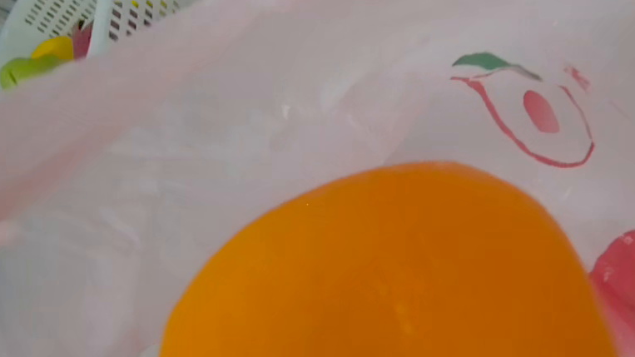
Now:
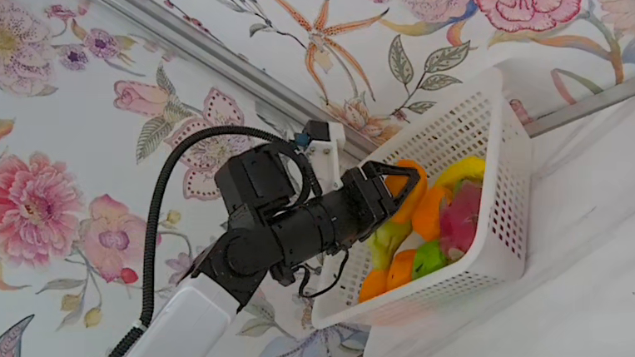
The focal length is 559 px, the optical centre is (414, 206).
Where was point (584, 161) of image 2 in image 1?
out of view
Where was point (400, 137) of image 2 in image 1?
out of view
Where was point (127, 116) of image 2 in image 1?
out of view
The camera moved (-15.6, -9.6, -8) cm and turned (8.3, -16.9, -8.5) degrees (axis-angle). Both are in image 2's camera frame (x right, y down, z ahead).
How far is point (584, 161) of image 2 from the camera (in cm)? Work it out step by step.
Match in image 1: out of view, so can't triangulate
Depth ≈ 63.4 cm
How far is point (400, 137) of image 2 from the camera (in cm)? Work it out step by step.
Match in image 1: out of view, so can't triangulate
Depth ≈ 80.8 cm
